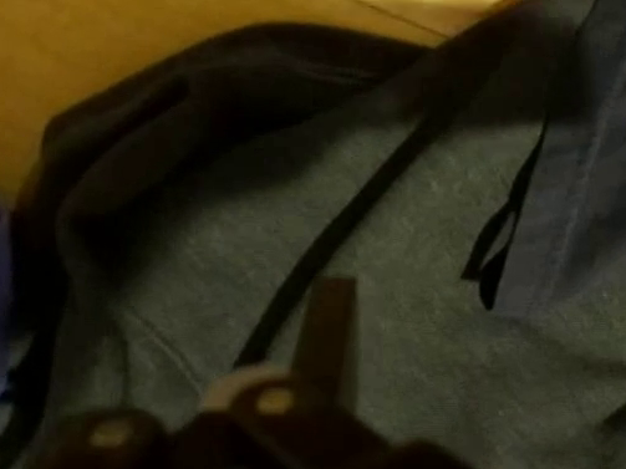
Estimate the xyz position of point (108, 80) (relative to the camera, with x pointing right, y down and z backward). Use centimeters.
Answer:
(-6.7, -5.2, -31.5)

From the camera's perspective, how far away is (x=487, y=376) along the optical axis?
1.053ft

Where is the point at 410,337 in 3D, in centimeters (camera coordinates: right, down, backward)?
(3.4, 3.6, -31.6)

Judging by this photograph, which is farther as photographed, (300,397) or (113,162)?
(113,162)

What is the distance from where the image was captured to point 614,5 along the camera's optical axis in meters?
0.266

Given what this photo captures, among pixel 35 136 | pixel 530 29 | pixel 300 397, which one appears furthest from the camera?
pixel 35 136

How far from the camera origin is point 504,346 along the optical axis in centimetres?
32.0

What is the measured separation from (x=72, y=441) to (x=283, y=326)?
7.84 inches

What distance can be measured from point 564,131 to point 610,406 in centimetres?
11.1

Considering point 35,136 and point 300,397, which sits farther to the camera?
point 35,136

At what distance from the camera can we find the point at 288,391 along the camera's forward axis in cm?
11.9

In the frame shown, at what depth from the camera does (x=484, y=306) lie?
0.314 metres

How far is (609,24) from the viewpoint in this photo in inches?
10.51

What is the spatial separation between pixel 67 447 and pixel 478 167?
20.4cm

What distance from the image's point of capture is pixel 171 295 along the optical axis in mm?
300

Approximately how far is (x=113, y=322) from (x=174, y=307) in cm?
1.9

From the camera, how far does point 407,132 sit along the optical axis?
0.292 m

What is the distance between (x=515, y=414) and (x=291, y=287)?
0.309 feet

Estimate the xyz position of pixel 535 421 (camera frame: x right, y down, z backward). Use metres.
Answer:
(0.080, 0.067, -0.323)

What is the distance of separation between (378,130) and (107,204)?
86 mm

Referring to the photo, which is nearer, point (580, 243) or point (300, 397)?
point (300, 397)

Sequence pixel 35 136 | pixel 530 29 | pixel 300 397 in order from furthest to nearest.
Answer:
pixel 35 136 → pixel 530 29 → pixel 300 397

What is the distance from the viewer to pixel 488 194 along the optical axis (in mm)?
296
